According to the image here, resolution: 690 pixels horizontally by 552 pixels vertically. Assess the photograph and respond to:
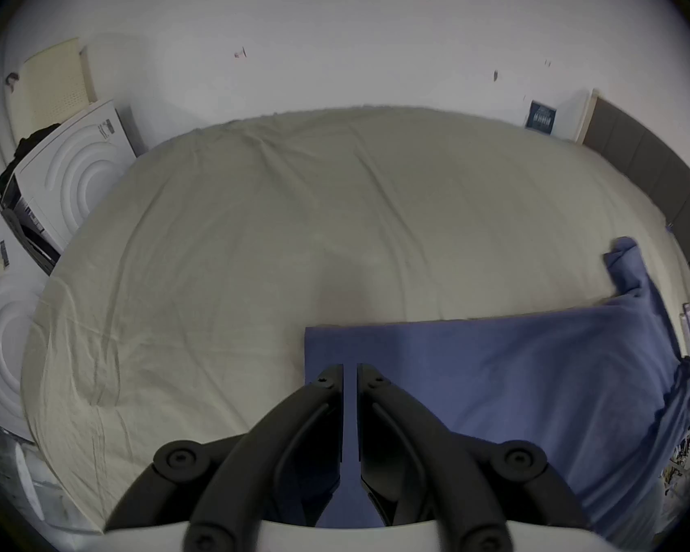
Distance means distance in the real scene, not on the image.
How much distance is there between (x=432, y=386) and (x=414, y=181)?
8.46 inches

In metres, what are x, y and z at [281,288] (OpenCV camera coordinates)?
(-0.053, 0.011, 0.189)

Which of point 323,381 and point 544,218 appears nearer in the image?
point 323,381

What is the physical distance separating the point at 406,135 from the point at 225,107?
43.8 cm

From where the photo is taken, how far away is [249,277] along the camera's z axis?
0.647 ft

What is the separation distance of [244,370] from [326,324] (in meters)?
0.073

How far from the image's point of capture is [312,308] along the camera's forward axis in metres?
0.178

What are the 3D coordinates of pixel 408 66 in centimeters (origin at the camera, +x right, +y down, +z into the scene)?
(13.0, -43.0, 33.1)

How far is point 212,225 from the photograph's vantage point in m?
0.237

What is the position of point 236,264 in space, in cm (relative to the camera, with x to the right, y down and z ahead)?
(-10.4, -1.0, 20.6)

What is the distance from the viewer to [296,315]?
6.94 inches

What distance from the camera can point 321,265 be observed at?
197mm

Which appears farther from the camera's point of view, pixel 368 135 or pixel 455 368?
pixel 368 135

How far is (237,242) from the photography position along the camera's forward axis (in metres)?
0.220

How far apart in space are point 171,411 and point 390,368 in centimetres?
18.7

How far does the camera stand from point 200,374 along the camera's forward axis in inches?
6.10

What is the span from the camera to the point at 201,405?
0.142 m

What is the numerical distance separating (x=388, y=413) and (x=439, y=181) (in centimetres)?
25.6

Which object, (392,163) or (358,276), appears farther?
(392,163)

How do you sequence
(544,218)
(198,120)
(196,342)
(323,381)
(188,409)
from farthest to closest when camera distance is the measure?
(198,120)
(544,218)
(196,342)
(188,409)
(323,381)

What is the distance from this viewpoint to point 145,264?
8.64 inches

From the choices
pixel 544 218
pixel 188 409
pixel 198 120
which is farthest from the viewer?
pixel 198 120

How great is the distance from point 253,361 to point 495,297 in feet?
0.661
